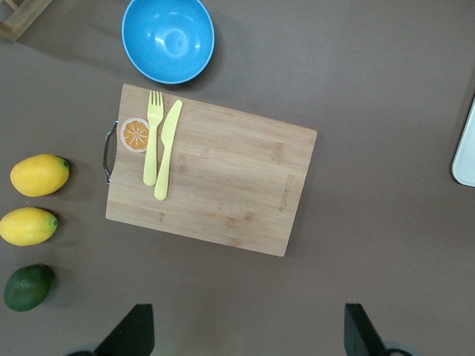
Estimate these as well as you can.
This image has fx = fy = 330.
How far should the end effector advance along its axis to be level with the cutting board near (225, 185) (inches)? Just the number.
16.1

